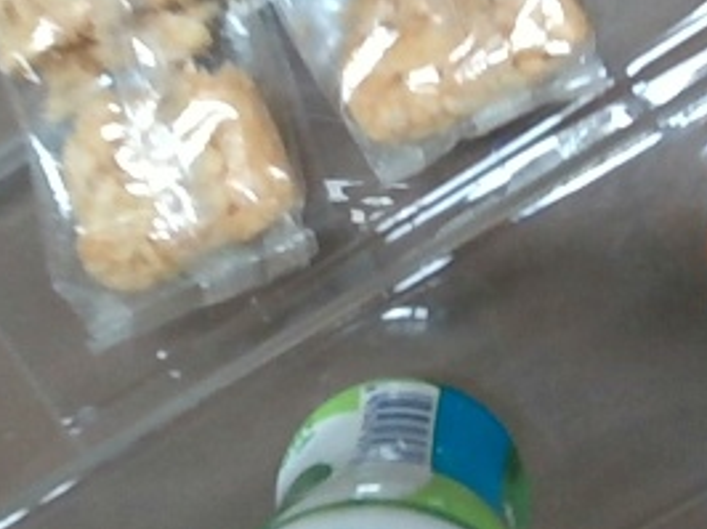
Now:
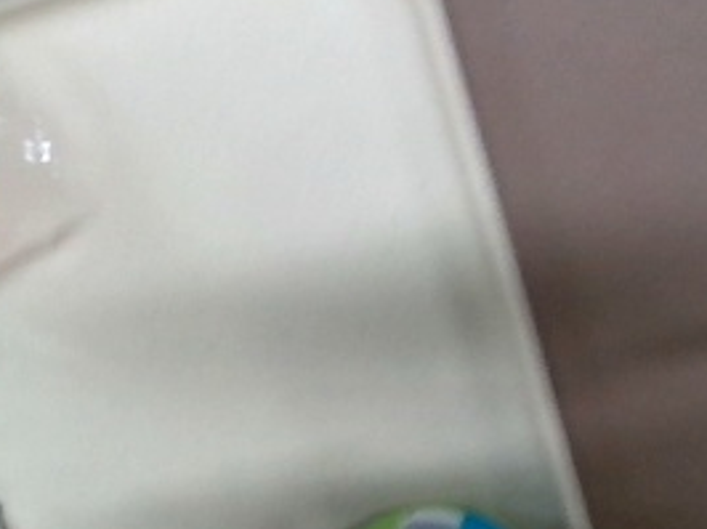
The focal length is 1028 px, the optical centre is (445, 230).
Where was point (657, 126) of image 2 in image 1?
out of view
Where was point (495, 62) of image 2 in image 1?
out of view
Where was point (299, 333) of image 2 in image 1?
out of view
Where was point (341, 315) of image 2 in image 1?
out of view
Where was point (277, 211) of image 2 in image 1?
out of view
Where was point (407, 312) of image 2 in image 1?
out of view
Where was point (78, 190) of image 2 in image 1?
out of view
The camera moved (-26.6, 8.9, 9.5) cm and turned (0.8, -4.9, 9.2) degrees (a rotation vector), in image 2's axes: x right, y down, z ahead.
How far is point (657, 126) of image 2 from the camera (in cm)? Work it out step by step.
In image 1: out of view, so can't triangulate
Estimated depth ≈ 24.7 cm
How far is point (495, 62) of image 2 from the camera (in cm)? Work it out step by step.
In image 1: out of view, so can't triangulate
Estimated depth ≈ 24.9 cm
